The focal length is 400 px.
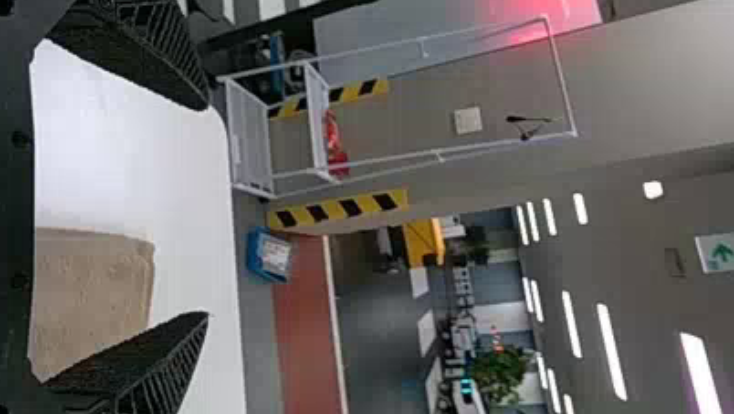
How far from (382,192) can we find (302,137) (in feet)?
1.857

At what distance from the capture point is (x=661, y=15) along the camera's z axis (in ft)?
5.924

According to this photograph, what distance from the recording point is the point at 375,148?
2.088 m

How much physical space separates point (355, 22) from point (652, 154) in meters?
1.620

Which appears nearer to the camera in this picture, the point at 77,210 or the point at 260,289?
the point at 77,210

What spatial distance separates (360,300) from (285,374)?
5.334 ft

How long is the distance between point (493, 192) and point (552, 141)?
370 millimetres

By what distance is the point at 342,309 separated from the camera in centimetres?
325.0

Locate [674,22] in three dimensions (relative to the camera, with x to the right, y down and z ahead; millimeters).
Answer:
(1393, -835, 1784)

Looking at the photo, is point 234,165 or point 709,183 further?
point 709,183

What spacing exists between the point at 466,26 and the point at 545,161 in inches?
32.02

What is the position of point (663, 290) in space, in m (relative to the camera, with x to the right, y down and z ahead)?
(2.755, 0.781, 3.640)

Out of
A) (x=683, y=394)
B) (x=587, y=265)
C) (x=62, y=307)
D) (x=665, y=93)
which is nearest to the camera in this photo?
(x=62, y=307)

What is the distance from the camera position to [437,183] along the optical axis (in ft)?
6.493

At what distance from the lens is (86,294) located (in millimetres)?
297

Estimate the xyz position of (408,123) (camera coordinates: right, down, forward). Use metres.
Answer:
(0.214, -0.437, 2.064)

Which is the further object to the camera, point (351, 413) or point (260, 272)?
point (351, 413)

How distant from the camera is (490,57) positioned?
2.005m

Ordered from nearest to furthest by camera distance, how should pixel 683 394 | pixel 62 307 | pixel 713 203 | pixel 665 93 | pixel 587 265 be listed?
1. pixel 62 307
2. pixel 665 93
3. pixel 713 203
4. pixel 683 394
5. pixel 587 265

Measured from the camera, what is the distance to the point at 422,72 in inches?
82.28

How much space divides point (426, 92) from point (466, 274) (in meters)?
12.487

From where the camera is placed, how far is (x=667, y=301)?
3.595 m

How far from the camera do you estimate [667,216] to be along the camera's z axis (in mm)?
3336
